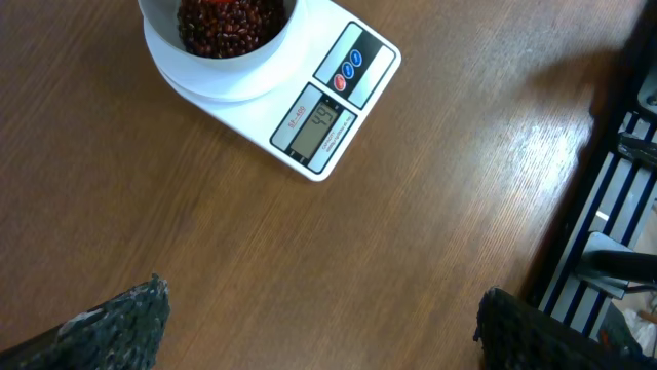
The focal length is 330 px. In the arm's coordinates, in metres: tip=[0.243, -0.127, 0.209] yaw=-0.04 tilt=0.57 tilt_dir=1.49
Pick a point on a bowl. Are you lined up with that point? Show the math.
Bowl: at (257, 60)
Where the gripper would land: (321, 248)
Offset right in the image ~ -0.053 m
Offset up in the image ~ 0.152 m
Image right, in the arm's axes = (cos(yaw), sin(yaw)) = (cos(-0.04), sin(-0.04)) = (0.999, -0.040)
Image up, in the arm's axes = (-sin(yaw), cos(yaw)) = (0.040, 0.999)
Move = offset right * image right + offset up * image up = -0.053 * (0.999, -0.040) + 0.152 * (0.040, 0.999) = (-0.047, 0.154) m
New position = tip + move = (0.243, -0.127) + (-0.047, 0.154) = (0.196, 0.027) m
Length of the move = sqrt((-0.047)**2 + 0.154**2) = 0.161 m
Lined up (within 0.02 m)? 0.161 >= 0.02, so no
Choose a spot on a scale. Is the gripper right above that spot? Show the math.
Scale: at (295, 103)
Where the gripper would land: (321, 248)
Offset right in the image ~ -0.026 m
Offset up in the image ~ 0.133 m
Image right, in the arm's axes = (cos(yaw), sin(yaw)) = (cos(-0.04), sin(-0.04)) = (0.999, -0.040)
Image up, in the arm's axes = (-sin(yaw), cos(yaw)) = (0.040, 0.999)
Move = offset right * image right + offset up * image up = -0.026 * (0.999, -0.040) + 0.133 * (0.040, 0.999) = (-0.021, 0.134) m
New position = tip + move = (0.243, -0.127) + (-0.021, 0.134) = (0.222, 0.007) m
Length of the move = sqrt((-0.021)**2 + 0.134**2) = 0.136 m
Lined up (within 0.02 m)? 0.136 >= 0.02, so no
